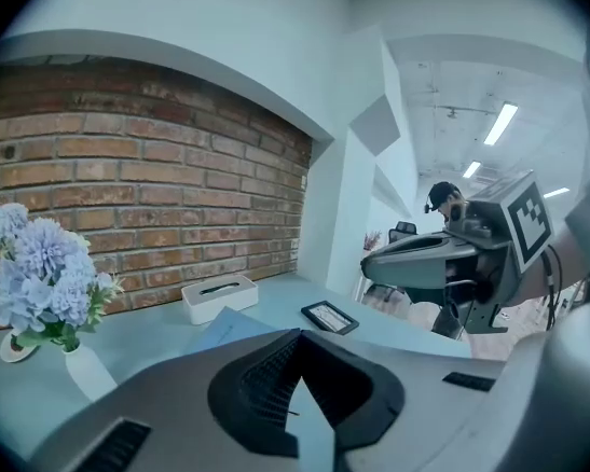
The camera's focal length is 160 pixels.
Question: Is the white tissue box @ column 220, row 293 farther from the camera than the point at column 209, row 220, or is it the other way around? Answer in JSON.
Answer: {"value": "point at column 209, row 220"}

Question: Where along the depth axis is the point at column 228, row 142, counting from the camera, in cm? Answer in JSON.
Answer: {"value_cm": 47.6}

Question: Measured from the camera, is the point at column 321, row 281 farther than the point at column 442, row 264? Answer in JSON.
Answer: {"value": true}

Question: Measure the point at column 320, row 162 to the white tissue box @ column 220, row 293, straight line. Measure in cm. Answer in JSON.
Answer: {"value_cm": 68.4}

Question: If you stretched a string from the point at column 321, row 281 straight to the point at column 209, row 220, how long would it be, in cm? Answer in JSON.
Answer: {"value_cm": 55.0}

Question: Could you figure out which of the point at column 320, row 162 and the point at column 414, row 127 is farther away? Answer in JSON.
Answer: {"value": "point at column 414, row 127"}

